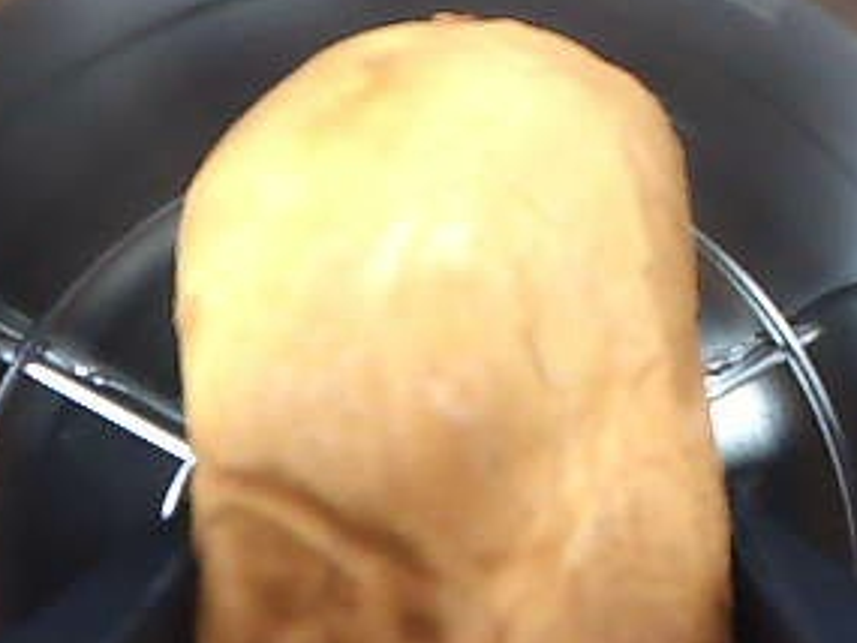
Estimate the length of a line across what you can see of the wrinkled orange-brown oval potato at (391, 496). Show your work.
Physical span ~ 4.1 cm
Edge pixels: (189, 514), (722, 467)
Span in the image = sqrt((722 - 189)**2 + (514 - 467)**2) = 535 px
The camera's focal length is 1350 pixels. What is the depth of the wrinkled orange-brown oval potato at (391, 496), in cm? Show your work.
Depth = focal length * physical span / span in the image = 1350 * 4.1 / 535 = 10.3 cm
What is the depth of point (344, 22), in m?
0.137
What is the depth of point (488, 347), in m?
0.098
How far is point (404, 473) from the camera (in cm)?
9.6
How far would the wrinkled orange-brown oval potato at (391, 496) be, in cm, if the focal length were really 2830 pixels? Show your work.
Depth = focal length * physical span / span in the image = 2830 * 4.1 / 535 = 21.7 cm
